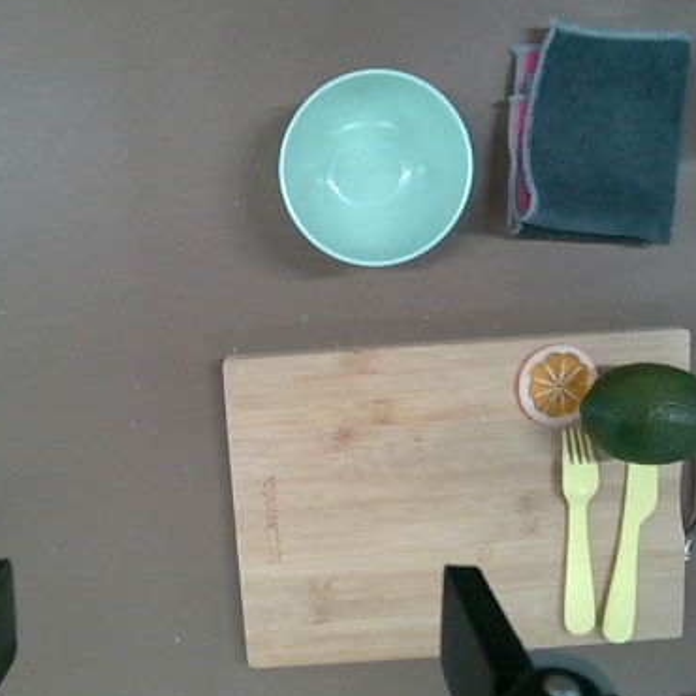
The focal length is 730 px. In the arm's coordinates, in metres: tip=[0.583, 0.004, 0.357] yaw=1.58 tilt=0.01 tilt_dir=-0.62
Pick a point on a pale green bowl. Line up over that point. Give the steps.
Pale green bowl: at (377, 168)
Where the gripper would land: (266, 338)
Error right in the image: about 0.077 m
Error up in the image: about 0.117 m
Image right, in the arm's axes = (cos(yaw), sin(yaw)) = (cos(1.58), sin(1.58)) = (-0.009, 1.000)
Image up, in the arm's axes = (-sin(yaw), cos(yaw)) = (-1.000, -0.009)
Move = error right * image right + error up * image up = 0.077 * (-0.009, 1.000) + 0.117 * (-1.000, -0.009) = (-0.118, 0.076) m
Goal = tip + move = (0.583, 0.004) + (-0.118, 0.076) = (0.465, 0.080) m
Length of the move = sqrt((-0.118)^2 + 0.076^2) = 0.140 m
Lined up before moving (within 0.02 m)? 0.140 >= 0.02, so no
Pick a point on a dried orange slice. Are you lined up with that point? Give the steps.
Dried orange slice: at (555, 379)
Where the gripper would land: (266, 338)
Error right in the image: about 0.202 m
Error up in the image: about -0.028 m
Image right, in the arm's axes = (cos(yaw), sin(yaw)) = (cos(1.58), sin(1.58)) = (-0.009, 1.000)
Image up, in the arm's axes = (-sin(yaw), cos(yaw)) = (-1.000, -0.009)
Move = error right * image right + error up * image up = 0.202 * (-0.009, 1.000) + (-0.028) * (-1.000, -0.009) = (0.026, 0.202) m
Goal = tip + move = (0.583, 0.004) + (0.026, 0.202) = (0.609, 0.206) m
Length of the move = sqrt(0.026^2 + 0.202^2) = 0.204 m
Lined up (within 0.02 m)? 0.204 >= 0.02, so no
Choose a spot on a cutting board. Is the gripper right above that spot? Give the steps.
Cutting board: at (388, 463)
Where the gripper would land: (266, 338)
Error right in the image: about 0.086 m
Error up in the image: about -0.089 m
Image right, in the arm's axes = (cos(yaw), sin(yaw)) = (cos(1.58), sin(1.58)) = (-0.009, 1.000)
Image up, in the arm's axes = (-sin(yaw), cos(yaw)) = (-1.000, -0.009)
Move = error right * image right + error up * image up = 0.086 * (-0.009, 1.000) + (-0.089) * (-1.000, -0.009) = (0.088, 0.087) m
Goal = tip + move = (0.583, 0.004) + (0.088, 0.087) = (0.671, 0.091) m
Length of the move = sqrt(0.088^2 + 0.087^2) = 0.124 m
Lined up (within 0.02 m)? 0.124 >= 0.02, so no
